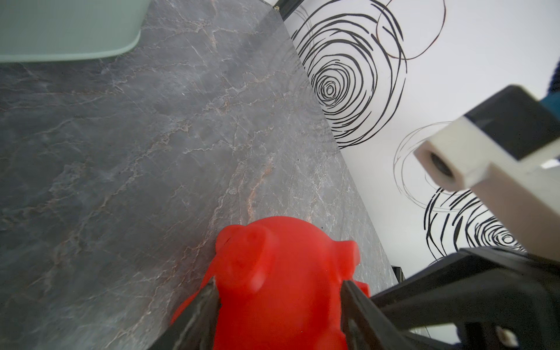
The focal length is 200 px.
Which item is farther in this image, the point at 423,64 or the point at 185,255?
the point at 423,64

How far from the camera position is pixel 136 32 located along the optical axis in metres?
0.14

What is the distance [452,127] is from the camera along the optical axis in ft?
0.33

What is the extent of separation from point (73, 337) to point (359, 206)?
1.560 feet

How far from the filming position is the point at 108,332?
108 millimetres

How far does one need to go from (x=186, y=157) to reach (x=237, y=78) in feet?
0.46

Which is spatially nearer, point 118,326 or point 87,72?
point 118,326

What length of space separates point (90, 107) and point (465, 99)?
56.7 centimetres

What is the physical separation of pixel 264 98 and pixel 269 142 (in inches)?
2.73

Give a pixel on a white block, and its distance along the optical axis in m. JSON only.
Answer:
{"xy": [448, 157], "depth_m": 0.101}

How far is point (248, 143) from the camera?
0.780 feet

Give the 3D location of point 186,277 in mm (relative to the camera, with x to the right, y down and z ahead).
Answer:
(-68, 70, 146)

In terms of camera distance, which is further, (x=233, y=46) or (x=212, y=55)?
(x=233, y=46)

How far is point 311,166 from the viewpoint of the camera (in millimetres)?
346

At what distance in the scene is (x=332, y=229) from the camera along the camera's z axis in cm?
33.4

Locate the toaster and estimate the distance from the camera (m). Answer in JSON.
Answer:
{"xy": [61, 30], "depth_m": 0.101}

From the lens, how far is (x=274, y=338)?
0.275 ft

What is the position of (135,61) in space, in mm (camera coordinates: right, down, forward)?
(-119, -90, 163)

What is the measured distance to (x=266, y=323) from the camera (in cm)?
8.6
